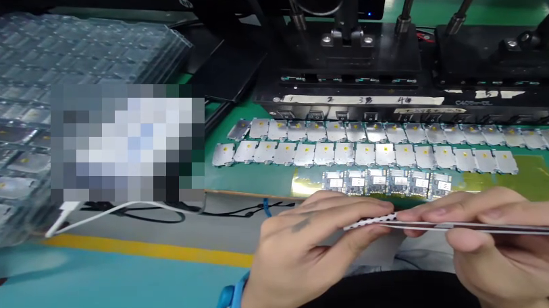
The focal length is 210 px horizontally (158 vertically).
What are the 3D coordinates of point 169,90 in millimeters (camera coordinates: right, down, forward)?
(-114, -103, 309)

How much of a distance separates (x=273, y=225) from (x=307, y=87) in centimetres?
17.0

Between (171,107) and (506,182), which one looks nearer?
(506,182)

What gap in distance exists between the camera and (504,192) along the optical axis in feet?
0.270

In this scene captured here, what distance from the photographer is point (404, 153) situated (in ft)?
0.665

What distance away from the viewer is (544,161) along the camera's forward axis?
0.471ft

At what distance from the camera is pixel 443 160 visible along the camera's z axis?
0.185m

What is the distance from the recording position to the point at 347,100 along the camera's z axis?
0.649 feet

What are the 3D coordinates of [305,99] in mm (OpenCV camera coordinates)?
(30, -73, 215)

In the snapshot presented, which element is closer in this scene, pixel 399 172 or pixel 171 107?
pixel 399 172

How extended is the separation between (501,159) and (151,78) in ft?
1.435

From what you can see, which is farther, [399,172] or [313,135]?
[313,135]

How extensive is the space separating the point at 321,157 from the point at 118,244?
1.272m

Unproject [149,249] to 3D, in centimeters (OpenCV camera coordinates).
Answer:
(-42.5, 47.0, 109.5)

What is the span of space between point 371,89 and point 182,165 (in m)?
0.260

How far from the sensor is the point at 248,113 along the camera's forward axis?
11.56 inches

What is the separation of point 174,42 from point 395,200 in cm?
38.1

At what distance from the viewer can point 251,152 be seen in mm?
270

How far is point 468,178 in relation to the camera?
17.2 cm

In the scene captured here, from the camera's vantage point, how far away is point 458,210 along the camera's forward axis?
0.304 feet

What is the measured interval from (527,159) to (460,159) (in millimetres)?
79
